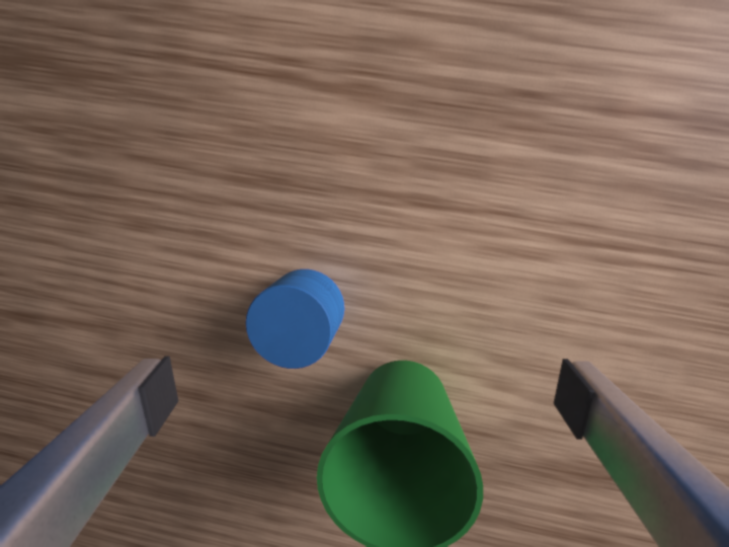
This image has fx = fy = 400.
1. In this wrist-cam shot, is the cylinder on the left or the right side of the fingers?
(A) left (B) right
A
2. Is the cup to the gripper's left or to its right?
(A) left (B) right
B
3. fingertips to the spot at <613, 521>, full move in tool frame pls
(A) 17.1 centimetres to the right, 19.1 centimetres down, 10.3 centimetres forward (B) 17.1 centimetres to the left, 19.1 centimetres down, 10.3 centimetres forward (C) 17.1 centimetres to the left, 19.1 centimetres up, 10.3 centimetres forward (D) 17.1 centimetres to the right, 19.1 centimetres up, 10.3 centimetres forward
A
